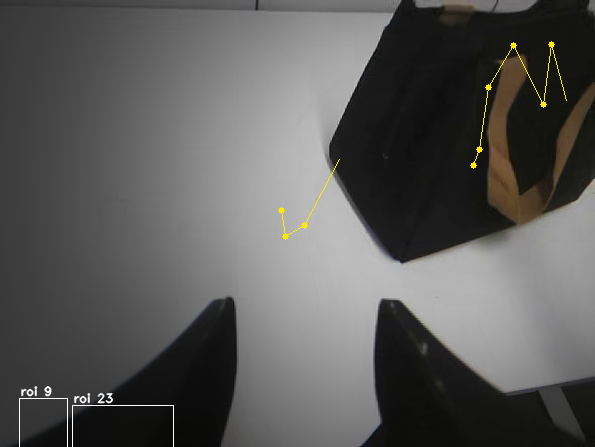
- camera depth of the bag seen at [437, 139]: 0.307 meters
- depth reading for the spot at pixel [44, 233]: 0.365 meters
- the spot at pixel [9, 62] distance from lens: 0.497 meters
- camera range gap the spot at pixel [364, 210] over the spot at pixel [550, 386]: 0.066 meters
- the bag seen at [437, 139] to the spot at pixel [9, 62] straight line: 0.461 meters
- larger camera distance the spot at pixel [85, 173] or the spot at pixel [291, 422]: the spot at pixel [85, 173]
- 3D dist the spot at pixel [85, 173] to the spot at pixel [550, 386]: 0.408 meters
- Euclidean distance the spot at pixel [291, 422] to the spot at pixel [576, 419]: 0.200 meters
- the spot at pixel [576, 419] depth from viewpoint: 0.320 meters
